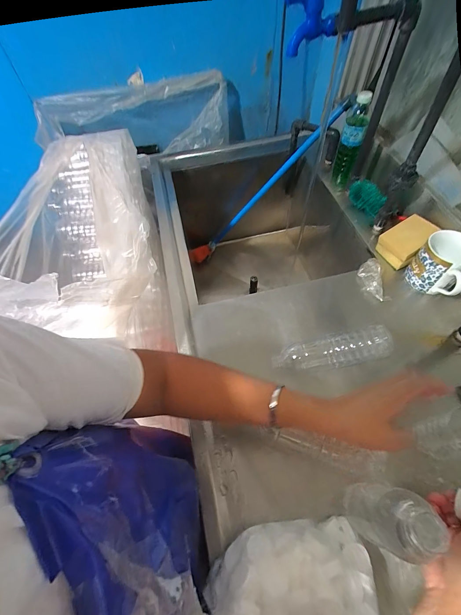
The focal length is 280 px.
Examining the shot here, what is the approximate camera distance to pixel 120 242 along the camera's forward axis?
51.1 cm

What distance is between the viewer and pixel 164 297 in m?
0.991

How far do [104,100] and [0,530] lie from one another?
126.7cm

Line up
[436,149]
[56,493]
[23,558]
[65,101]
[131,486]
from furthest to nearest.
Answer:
[65,101]
[436,149]
[131,486]
[56,493]
[23,558]

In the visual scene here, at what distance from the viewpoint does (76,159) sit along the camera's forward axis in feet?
2.375

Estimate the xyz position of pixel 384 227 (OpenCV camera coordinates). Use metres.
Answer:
(0.374, -0.195, 0.671)

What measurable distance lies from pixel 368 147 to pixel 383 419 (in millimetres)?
664

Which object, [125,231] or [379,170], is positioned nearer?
[125,231]

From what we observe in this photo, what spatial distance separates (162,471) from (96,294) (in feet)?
0.876

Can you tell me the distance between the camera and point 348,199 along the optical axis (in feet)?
2.450

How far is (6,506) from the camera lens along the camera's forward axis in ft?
0.512

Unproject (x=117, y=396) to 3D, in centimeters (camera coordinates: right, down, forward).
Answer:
(-11.0, 8.7, 27.0)

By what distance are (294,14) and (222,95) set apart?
27.9 centimetres

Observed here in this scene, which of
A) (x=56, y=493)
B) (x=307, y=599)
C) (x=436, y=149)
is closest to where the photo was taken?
(x=56, y=493)

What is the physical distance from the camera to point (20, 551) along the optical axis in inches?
5.92

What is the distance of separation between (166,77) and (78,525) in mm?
1164

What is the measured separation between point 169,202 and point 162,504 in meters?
0.733

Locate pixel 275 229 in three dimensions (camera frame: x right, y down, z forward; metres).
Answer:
(0.199, -0.345, 1.218)

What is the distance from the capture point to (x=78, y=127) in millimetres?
1040

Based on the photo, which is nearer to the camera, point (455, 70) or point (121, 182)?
point (455, 70)

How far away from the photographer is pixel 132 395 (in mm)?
287

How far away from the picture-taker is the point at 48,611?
0.504ft

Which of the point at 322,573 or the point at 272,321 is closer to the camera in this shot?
the point at 322,573
